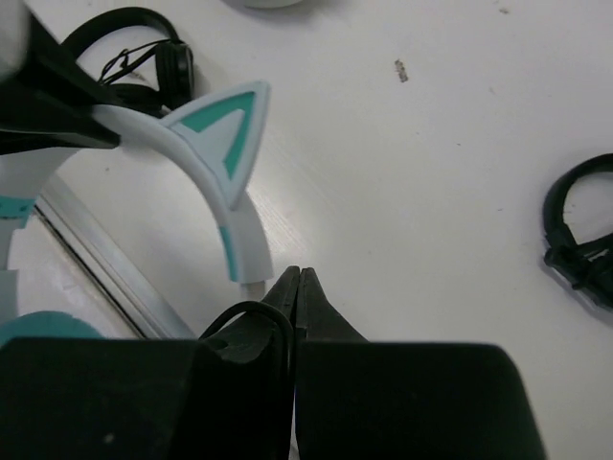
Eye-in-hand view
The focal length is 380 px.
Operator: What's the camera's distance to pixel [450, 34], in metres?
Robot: 0.474 metres
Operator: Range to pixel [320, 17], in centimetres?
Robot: 47.2 centimetres
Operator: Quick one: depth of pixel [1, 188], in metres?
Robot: 0.204 metres
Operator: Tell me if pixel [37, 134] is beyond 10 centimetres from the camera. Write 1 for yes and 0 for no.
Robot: 1
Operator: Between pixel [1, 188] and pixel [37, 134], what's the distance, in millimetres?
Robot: 66 millimetres
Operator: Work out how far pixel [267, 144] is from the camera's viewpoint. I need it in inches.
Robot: 17.2 inches
